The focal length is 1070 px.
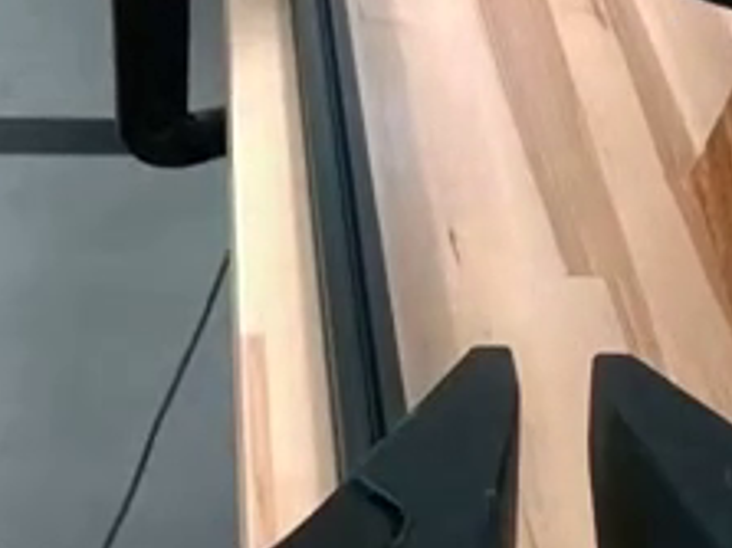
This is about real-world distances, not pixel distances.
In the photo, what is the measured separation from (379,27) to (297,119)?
72 millimetres

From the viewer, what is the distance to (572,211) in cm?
39.9

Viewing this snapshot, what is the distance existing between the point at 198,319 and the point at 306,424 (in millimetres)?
1042

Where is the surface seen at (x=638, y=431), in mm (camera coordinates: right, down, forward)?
(22, 13, 86)

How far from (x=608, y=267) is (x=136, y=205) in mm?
1148

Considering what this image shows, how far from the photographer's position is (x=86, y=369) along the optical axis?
1.30 metres

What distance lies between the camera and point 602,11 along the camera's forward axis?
478 mm

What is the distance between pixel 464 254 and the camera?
0.38m

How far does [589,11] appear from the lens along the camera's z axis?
47.7cm

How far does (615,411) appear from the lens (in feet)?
0.30

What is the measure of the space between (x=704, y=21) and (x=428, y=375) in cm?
24.5

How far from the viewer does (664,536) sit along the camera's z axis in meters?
0.08

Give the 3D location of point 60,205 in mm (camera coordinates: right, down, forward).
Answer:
(-397, -93, 1447)

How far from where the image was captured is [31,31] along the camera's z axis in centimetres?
165.5

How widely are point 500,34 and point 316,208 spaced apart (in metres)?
0.14

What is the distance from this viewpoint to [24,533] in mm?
1166

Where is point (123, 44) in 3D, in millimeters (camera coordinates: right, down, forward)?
(-104, -100, 471)
